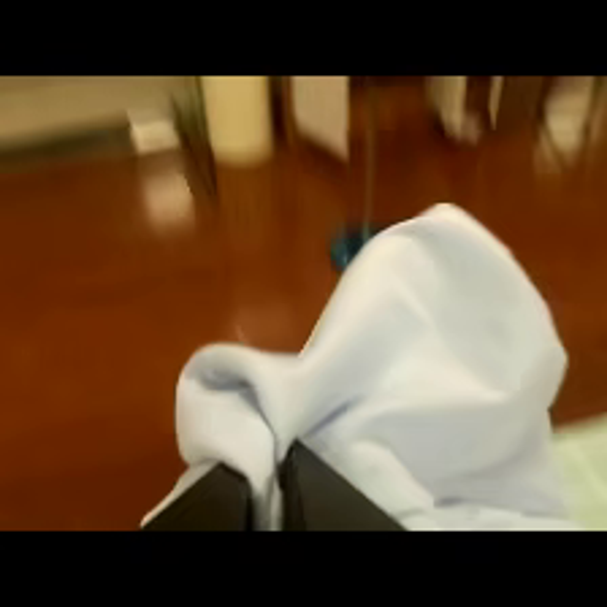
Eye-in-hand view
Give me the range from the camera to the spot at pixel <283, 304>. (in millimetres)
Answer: 645 millimetres.
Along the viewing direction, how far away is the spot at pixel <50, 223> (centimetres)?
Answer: 78.0 centimetres.
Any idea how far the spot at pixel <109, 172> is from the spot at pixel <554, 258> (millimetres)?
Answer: 585 millimetres.
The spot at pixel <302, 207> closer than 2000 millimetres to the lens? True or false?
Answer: True.
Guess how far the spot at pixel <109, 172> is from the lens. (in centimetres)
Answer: 87.2 centimetres.
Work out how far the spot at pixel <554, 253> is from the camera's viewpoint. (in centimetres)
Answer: 68.6 centimetres.
